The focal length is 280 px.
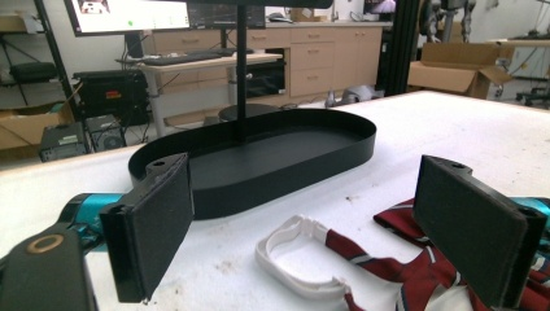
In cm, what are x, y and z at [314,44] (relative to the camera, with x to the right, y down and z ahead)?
(42.5, -119.9, 303.5)

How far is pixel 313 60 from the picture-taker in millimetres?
3105

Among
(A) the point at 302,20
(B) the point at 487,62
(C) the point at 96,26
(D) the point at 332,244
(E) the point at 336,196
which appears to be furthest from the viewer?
(A) the point at 302,20

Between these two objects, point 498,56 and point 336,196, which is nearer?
point 336,196

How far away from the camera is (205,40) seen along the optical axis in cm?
241.7

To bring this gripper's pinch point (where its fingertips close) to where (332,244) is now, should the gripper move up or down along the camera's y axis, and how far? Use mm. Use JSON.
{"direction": "down", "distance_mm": 55}

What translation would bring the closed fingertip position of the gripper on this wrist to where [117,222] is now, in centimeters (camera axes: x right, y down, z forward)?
(-4.4, 0.7, -5.3)

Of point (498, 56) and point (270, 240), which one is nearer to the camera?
point (270, 240)

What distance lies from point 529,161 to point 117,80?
2.764 metres

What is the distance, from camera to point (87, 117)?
2.424 metres

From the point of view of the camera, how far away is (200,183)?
0.966 ft

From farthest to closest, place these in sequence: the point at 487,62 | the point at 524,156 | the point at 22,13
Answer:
the point at 22,13, the point at 487,62, the point at 524,156

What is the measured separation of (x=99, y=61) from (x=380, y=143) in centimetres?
296.9

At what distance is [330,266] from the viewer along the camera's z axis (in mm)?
189

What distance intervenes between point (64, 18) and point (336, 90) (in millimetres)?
2789

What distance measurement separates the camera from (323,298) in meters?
0.162

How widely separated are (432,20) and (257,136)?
9.368 ft

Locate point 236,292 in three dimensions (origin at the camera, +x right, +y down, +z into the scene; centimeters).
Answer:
(-2.3, 8.3, 17.1)

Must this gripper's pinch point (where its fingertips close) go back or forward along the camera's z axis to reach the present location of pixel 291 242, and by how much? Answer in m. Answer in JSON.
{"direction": "forward", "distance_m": 0.097}

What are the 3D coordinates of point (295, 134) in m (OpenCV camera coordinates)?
(0.030, -0.032, 0.422)

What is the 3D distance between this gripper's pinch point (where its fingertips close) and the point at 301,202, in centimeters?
15.1

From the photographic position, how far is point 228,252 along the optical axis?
20.3 cm

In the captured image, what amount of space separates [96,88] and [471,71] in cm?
281.7

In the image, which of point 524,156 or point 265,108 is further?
point 265,108

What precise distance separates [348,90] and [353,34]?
107.7 centimetres

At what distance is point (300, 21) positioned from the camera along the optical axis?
9.745 ft

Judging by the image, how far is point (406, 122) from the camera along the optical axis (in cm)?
46.4
